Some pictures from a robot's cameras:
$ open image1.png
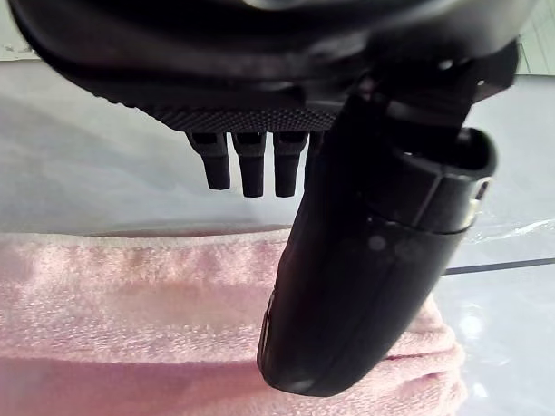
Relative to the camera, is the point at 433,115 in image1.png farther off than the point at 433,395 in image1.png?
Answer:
No.
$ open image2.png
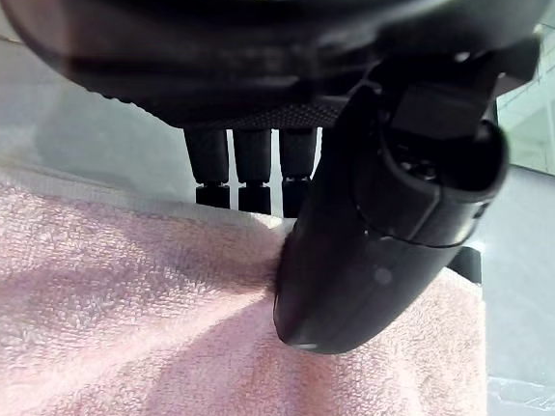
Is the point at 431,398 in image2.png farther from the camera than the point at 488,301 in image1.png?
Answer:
No.
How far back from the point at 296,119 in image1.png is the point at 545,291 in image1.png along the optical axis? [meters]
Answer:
0.161 m.
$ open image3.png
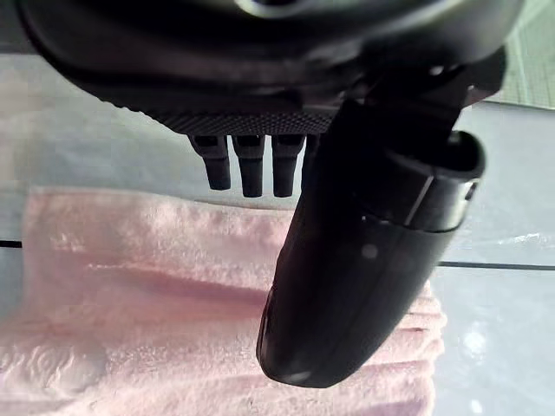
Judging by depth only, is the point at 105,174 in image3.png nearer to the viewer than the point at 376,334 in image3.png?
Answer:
No.
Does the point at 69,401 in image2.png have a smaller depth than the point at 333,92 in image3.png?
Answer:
No.
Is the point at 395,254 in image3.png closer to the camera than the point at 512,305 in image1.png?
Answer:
Yes.
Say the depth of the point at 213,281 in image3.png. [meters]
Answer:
0.202 m.
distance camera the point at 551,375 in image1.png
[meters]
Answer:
0.216 m.
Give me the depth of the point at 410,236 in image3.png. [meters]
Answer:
0.047 m.
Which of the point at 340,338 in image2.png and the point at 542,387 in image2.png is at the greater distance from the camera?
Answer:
The point at 542,387 in image2.png.
